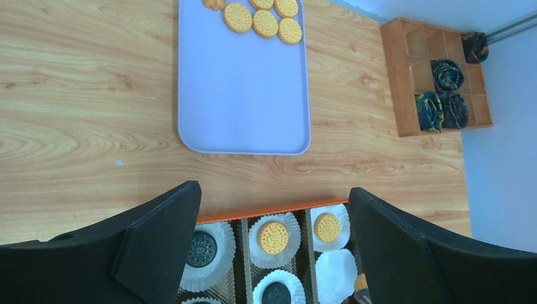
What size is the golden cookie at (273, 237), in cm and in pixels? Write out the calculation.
True size ≈ 4.9 cm
Endpoints: (273, 221), (273, 254)
Size in the image = 254 − 221 = 33 px
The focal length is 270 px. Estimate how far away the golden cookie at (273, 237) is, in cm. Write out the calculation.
Distance from the camera = focal length × true size / size in the image = 270 × 4.9 / 33 = 40.1 cm
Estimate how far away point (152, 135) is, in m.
0.362
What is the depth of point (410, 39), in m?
0.656
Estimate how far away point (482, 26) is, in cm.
70.3
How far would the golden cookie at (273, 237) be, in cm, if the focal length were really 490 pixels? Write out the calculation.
Distance from the camera = focal length × true size / size in the image = 490 × 4.9 / 33 = 72.8 cm
